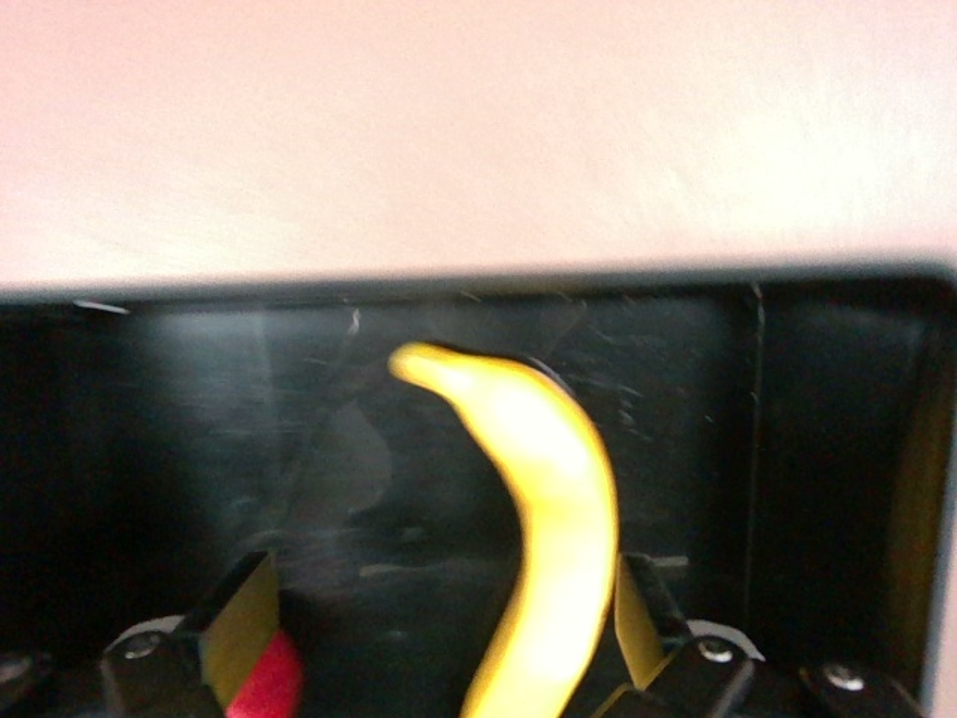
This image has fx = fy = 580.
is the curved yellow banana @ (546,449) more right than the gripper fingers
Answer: yes
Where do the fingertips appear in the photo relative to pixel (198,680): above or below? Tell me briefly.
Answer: The fingertips appear above pixel (198,680) in the photo.
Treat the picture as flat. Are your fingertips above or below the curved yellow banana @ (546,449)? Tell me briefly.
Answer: The fingertips appear below the curved yellow banana @ (546,449) in the picture.
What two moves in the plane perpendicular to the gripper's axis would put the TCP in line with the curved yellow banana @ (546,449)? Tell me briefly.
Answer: Go 3.4 centimetres right and 2.5 centimetres up.
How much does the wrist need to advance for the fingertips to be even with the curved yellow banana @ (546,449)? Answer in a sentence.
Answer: The fingertips would draw even with the curved yellow banana @ (546,449) after a forward move of 5.9 centimetres.
